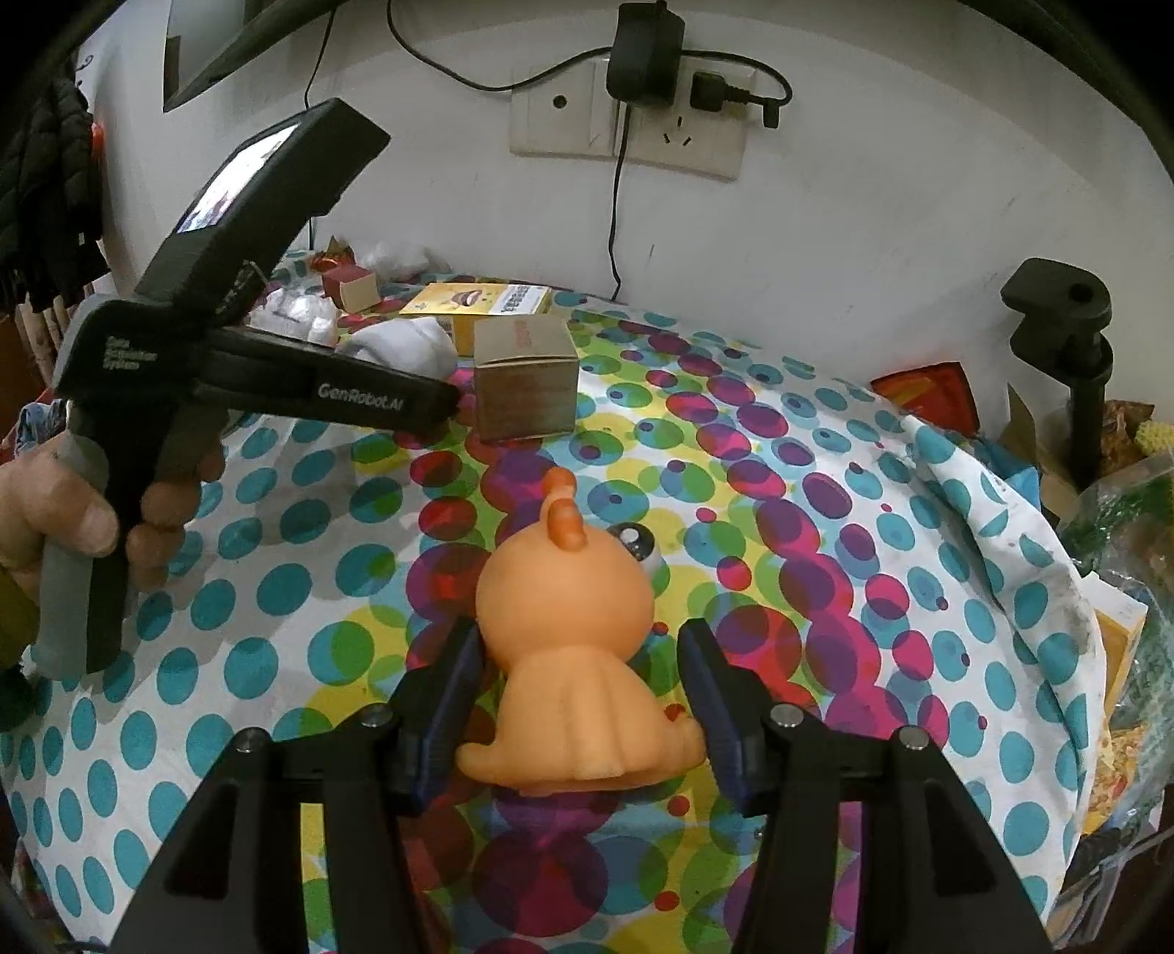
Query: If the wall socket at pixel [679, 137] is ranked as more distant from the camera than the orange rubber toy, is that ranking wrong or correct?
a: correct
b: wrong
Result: a
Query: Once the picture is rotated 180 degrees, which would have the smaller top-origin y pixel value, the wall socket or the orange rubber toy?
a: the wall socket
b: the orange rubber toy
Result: b
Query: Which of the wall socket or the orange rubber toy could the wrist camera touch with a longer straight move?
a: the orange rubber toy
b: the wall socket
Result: b
